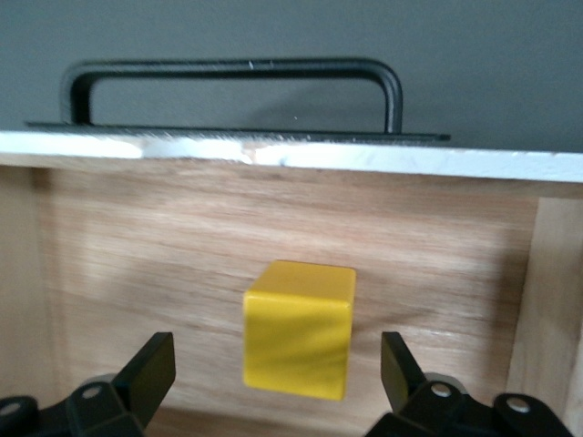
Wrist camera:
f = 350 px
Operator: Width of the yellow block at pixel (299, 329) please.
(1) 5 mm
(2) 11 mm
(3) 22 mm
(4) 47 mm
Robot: (4)
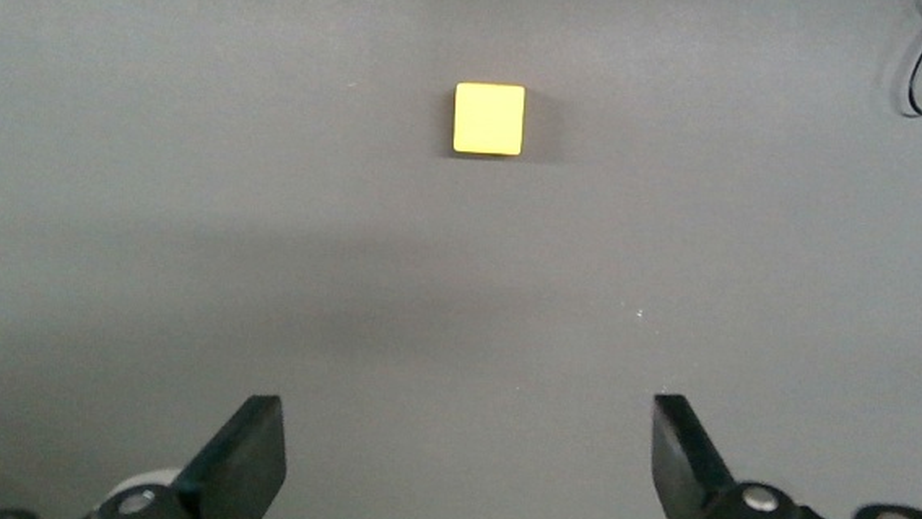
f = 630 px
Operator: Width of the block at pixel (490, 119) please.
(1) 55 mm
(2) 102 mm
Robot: (1)
